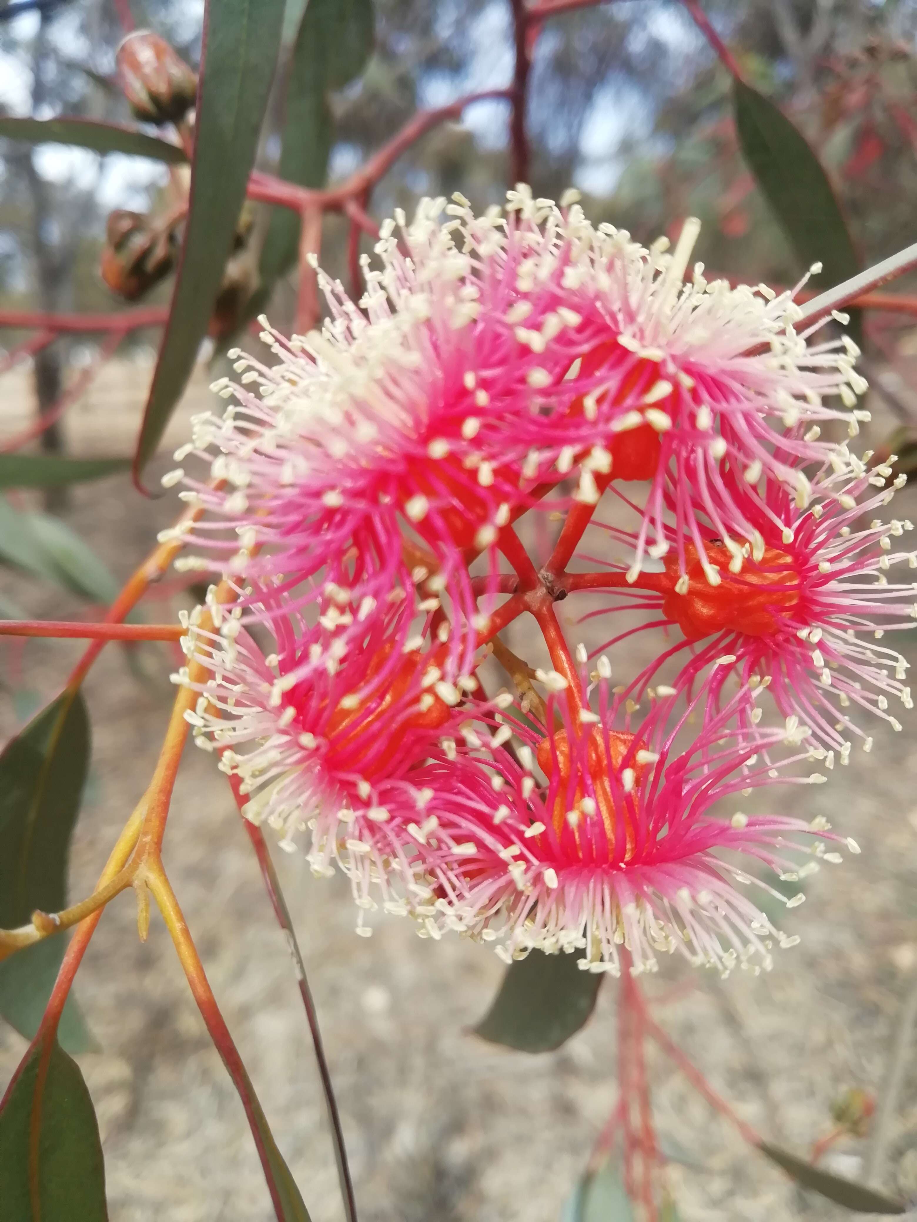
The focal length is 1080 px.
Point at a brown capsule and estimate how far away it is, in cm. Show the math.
Pixel: (155, 78)
Endpoints: (128, 34), (180, 120)
Size in the image = sqrt((180 - 128)^2 + (120 - 34)^2) = 100 px
True size ≈ 1.3 cm
Distance = focal length * true size / size in the image = 1080 * 1.3 / 100 = 14.0 cm
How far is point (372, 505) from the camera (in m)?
0.091
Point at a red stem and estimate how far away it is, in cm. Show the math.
Pixel: (371, 168)
Endpoints: (248, 197), (510, 92)
Size in the image = sqrt((510 - 248)^2 + (197 - 92)^2) = 282 px
True size ≈ 3.9 cm
Distance = focal length * true size / size in the image = 1080 * 3.9 / 282 = 14.9 cm
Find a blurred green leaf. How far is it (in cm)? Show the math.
Pixel: (793, 187)
Endpoints: (737, 82), (857, 329)
Size in the image = sqrt((857 - 737)^2 + (329 - 82)^2) = 275 px
True size ≈ 3.6 cm
Distance = focal length * true size / size in the image = 1080 * 3.6 / 275 = 14.1 cm
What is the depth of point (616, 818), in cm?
9.6
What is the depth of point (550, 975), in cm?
13.8
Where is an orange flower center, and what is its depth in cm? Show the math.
Pixel: (732, 593)
Endpoints: (663, 600), (798, 587)
Size in the image = sqrt((798 - 663)^2 + (600 - 587)^2) = 136 px
True size ≈ 1.2 cm
Distance = focal length * true size / size in the image = 1080 * 1.2 / 136 = 9.5 cm
